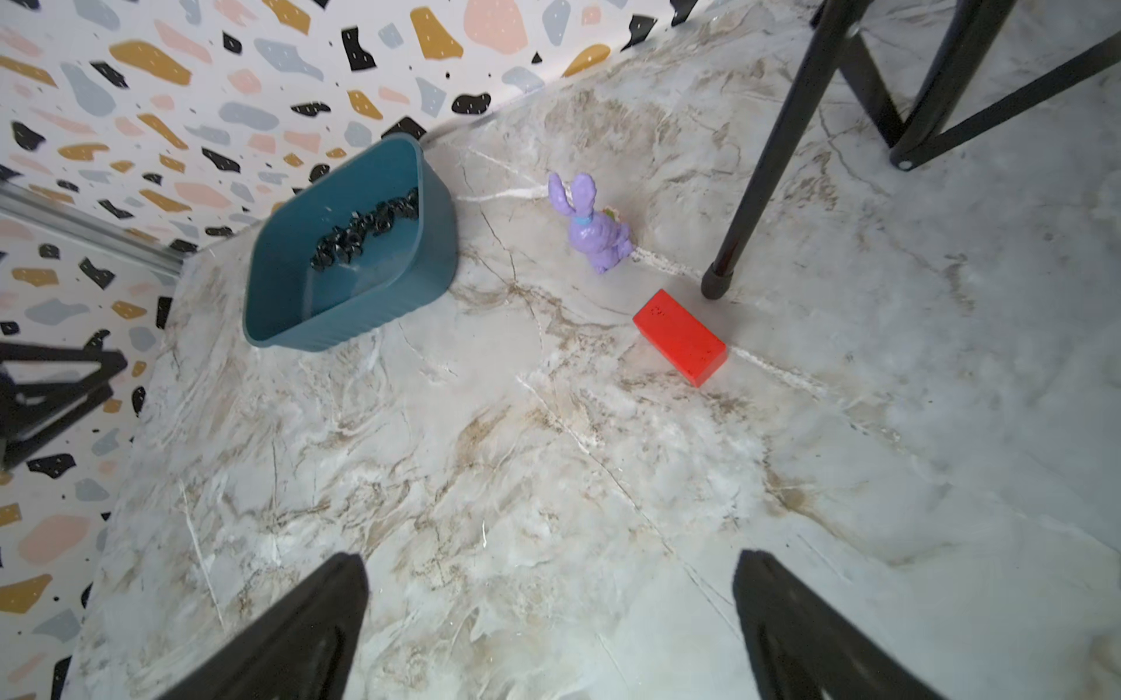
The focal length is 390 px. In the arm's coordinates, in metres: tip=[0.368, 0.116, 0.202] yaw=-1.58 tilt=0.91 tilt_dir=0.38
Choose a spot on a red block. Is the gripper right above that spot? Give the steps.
Red block: pixel (667, 324)
Spot straight below the gripper: (679, 531)
Gap right in the picture ≈ 0.009 m (measured in the arm's xy plane; from this camera angle, the point appears left of the landing spot)
Gap up in the picture ≈ 0.117 m
Picture right, in the arm's axes = (cos(yaw), sin(yaw)) = (cos(-1.58), sin(-1.58)) = (-0.009, -1.000)
Picture up, in the arm's axes = (-sin(yaw), cos(yaw)) = (1.000, -0.009)
Move = gap right * picture right + gap up * picture up = 0.009 * (-0.009, -1.000) + 0.117 * (1.000, -0.009) = (0.117, -0.010) m
Goal = tip + move = (0.368, 0.116) + (0.117, -0.010) = (0.485, 0.106) m
Distance to move = sqrt(0.117^2 + (-0.010)^2) = 0.117 m
Lined up (within 0.02 m)? 0.117 >= 0.02, so no
